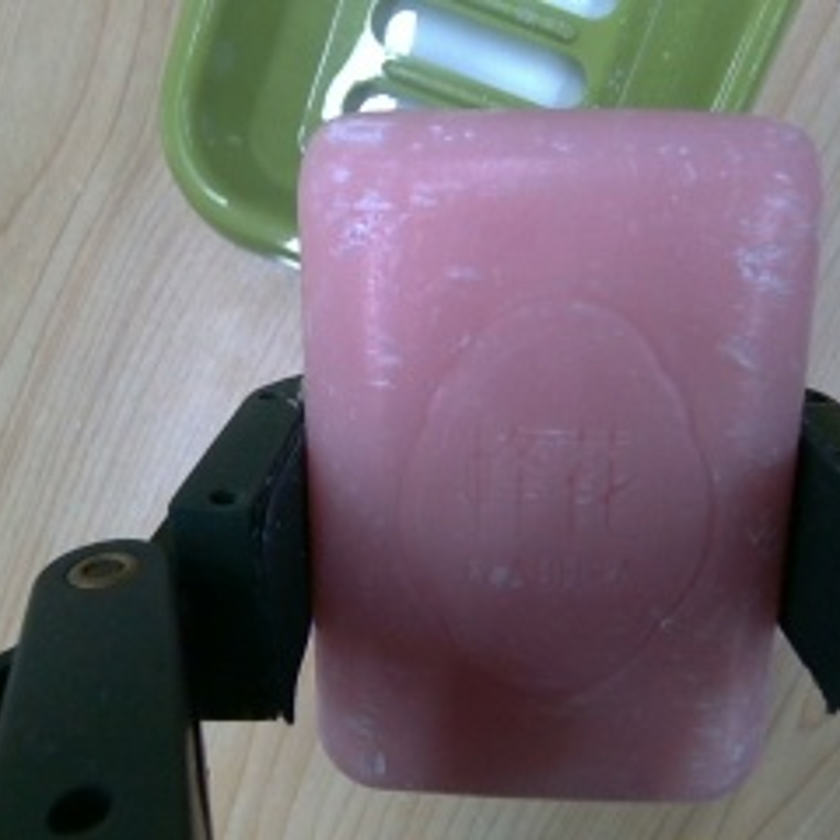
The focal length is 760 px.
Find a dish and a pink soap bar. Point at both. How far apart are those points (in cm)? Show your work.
Dish: pixel (484, 82), depth ≈ 14.9 cm
Pink soap bar: pixel (558, 435), depth ≈ 7.3 cm
Gap in the image plane ≈ 6.8 cm
Depth gap = 14.9 - 7.3 = 7.6 cm
Total distance = √(gap in the image plane² + depth gap²) = √(6.8² + 7.6²) = 10.2 cm
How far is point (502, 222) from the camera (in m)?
0.070
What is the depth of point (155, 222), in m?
0.167
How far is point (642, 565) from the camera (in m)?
0.076
